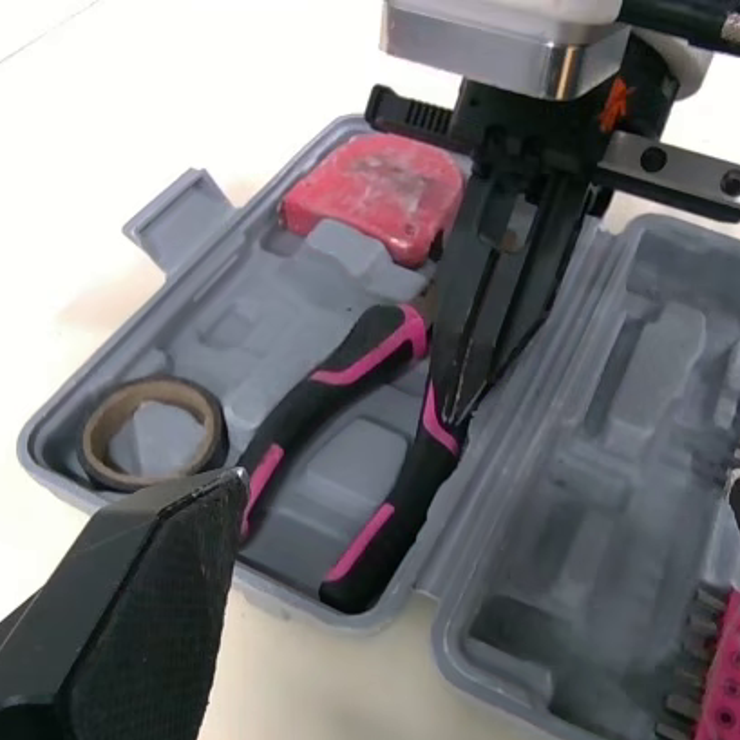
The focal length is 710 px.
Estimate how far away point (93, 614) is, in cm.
6.1
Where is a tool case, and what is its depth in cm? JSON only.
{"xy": [574, 534], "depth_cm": 21.1}
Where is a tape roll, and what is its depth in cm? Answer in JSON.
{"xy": [189, 397], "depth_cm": 22.3}
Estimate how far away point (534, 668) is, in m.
0.176
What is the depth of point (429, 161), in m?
0.283
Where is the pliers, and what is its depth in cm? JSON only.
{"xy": [384, 339], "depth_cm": 23.2}
